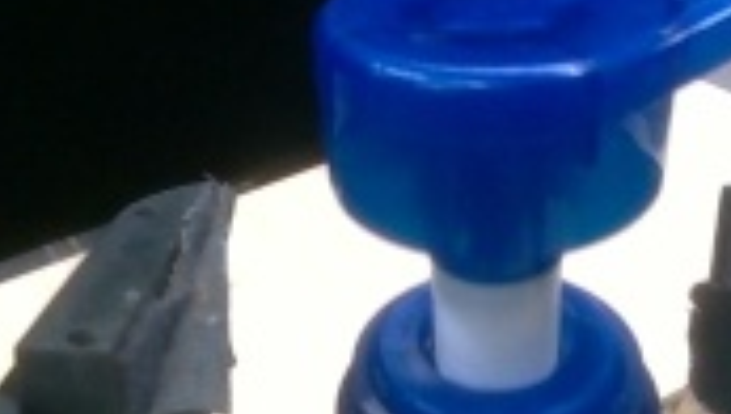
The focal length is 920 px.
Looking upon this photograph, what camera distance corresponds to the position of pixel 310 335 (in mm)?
448

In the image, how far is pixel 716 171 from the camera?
55.2cm

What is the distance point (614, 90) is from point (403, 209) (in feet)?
0.065

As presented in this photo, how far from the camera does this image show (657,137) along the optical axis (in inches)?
3.12

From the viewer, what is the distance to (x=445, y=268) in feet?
0.279

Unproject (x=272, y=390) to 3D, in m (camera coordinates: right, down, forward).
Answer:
(-0.042, 0.083, 0.419)

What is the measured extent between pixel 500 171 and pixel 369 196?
0.040 feet

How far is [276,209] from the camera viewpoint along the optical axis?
54.3 centimetres

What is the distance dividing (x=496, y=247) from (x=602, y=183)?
0.41 inches

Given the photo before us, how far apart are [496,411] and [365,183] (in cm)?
2.9

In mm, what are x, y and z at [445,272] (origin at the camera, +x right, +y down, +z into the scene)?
(8, 6, 86)

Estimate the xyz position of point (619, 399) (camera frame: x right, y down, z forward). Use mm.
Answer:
(26, 20, 94)

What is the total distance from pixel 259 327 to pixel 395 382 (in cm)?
36.6

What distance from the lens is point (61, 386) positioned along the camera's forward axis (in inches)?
2.88

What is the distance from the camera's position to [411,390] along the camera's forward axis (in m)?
0.095

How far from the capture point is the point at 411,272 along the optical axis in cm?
48.6

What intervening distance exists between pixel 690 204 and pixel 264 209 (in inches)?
9.76

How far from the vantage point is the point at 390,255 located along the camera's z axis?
0.498 metres
